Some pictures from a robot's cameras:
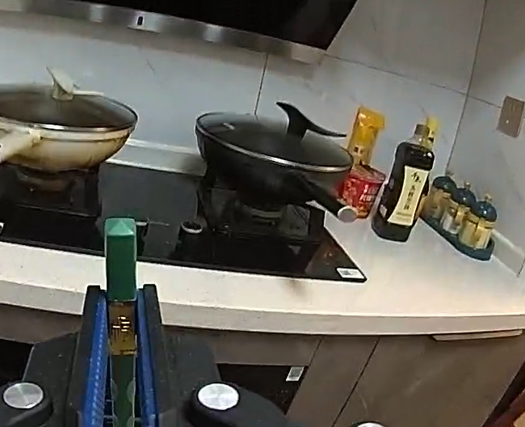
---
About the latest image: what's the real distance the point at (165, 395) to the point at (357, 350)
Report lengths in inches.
about 32.5 in
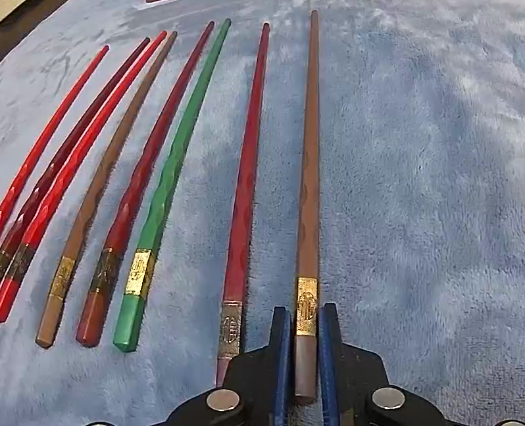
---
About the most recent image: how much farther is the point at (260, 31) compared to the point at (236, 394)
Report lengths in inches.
about 7.2 in
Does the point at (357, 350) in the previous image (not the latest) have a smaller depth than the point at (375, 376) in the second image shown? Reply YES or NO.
NO
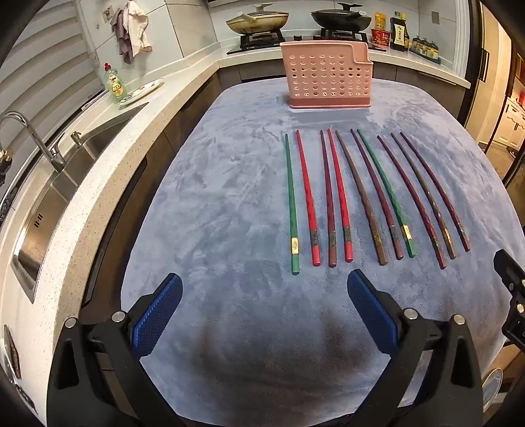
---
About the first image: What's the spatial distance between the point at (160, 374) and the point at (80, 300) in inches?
about 24.1 in
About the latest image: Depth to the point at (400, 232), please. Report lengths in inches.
about 7.6 in
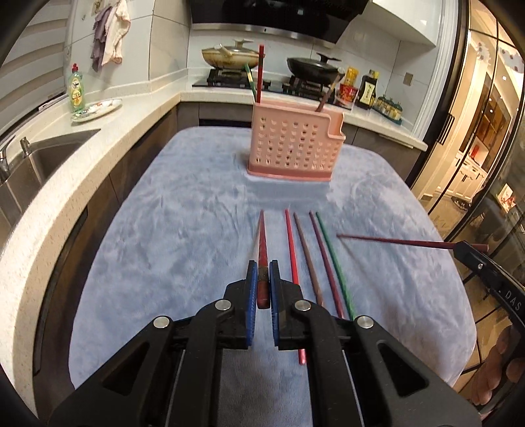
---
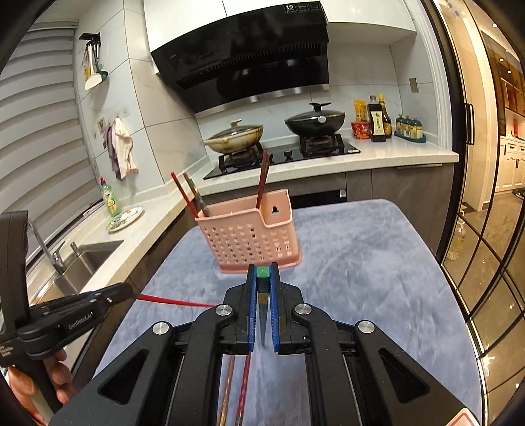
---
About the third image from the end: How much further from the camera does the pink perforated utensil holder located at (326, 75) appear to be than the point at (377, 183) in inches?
about 3.2 in
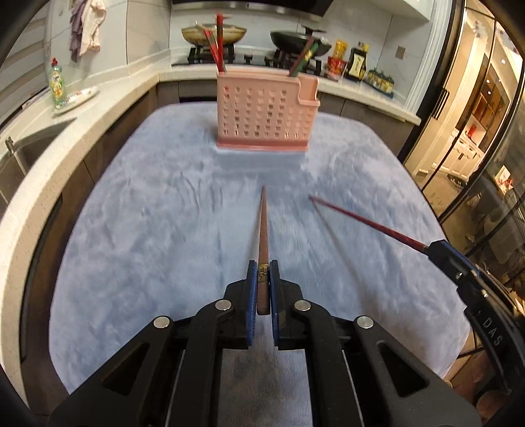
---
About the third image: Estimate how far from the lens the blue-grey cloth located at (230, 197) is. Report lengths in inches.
about 10.6 in
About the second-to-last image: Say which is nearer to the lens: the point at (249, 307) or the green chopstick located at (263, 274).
the point at (249, 307)
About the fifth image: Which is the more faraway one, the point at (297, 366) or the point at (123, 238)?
the point at (123, 238)
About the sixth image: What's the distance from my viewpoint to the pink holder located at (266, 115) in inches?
about 12.7 in
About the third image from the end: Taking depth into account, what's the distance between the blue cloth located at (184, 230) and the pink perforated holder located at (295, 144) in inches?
about 9.6 in
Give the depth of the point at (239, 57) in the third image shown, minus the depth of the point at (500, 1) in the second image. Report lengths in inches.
16.3 in
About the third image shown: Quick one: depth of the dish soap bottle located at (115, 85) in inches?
about 23.5 in
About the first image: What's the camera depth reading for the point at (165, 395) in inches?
about 3.2 in
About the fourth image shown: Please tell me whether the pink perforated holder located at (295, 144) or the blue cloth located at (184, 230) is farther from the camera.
the pink perforated holder
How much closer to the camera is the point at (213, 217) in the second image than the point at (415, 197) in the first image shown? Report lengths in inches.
37.7 in
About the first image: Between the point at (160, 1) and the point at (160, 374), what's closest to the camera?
the point at (160, 374)
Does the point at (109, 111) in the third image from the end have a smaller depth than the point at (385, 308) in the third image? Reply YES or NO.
NO
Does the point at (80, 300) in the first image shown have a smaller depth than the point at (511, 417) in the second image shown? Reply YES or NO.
NO
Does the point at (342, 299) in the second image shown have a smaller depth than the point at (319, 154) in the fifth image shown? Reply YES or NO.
YES
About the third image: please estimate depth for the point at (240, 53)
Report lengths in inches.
about 26.1 in
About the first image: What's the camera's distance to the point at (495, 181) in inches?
about 50.1 in
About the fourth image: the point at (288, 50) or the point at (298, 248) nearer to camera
the point at (298, 248)
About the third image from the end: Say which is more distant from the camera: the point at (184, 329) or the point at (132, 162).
the point at (132, 162)
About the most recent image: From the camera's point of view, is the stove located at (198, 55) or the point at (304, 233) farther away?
the stove located at (198, 55)
